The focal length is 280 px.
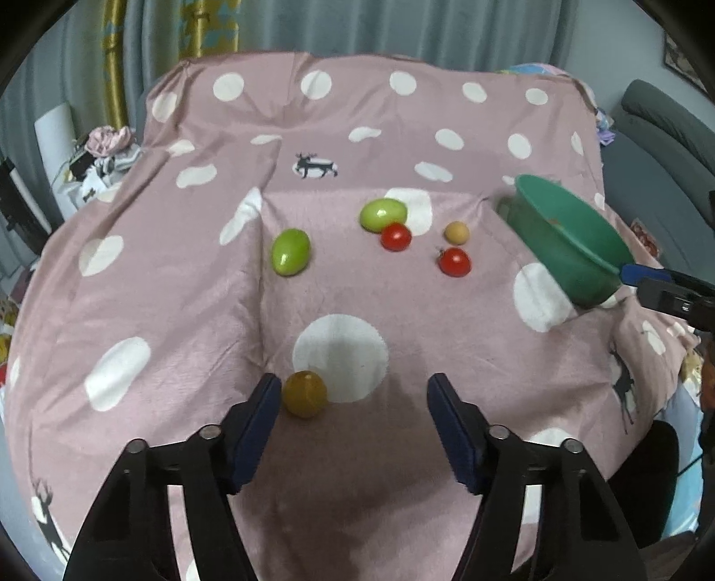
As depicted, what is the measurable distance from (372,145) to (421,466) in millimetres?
507

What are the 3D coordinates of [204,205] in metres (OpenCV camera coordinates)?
(-0.189, -0.125, 0.291)

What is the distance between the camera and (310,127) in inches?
19.45

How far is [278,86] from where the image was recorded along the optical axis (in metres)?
0.425

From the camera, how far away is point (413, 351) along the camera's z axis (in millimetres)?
199

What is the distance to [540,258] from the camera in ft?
0.810

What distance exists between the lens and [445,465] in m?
0.141

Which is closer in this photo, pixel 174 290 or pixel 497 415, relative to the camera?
pixel 497 415

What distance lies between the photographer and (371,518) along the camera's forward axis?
11.3cm

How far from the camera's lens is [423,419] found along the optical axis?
0.540 feet

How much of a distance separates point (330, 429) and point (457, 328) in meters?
0.129

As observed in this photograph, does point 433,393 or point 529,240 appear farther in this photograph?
point 529,240

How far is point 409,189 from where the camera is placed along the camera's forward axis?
0.990 feet

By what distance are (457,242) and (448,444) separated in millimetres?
248

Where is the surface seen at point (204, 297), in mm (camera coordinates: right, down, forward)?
(-114, -6, 187)

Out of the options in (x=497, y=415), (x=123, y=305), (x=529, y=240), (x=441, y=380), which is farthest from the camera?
(x=529, y=240)

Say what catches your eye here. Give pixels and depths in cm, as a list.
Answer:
- cloth (187,277): 21.8 cm
- small yellow-brown fruit (304,393): 14.8 cm
- tomato (397,237): 25.8 cm

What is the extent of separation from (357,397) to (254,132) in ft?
1.837
